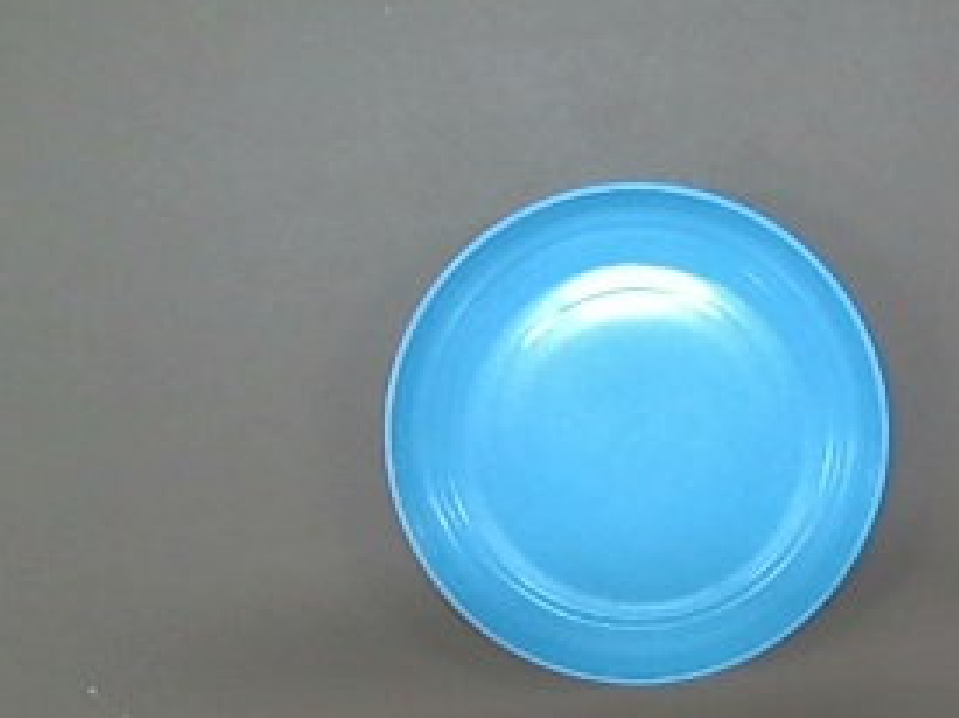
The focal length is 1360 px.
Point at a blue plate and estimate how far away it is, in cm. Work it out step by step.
Position in the image: (638, 432)
Edge pixels: (383, 434), (890, 434)
Apparent size = 890 − 383 = 507 px
Physical size ≈ 19.9 cm
Depth = focal length × physical size / apparent size = 1360 × 19.9 / 507 = 53.4 cm
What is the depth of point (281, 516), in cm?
55.8
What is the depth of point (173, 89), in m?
0.532
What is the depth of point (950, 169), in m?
0.545
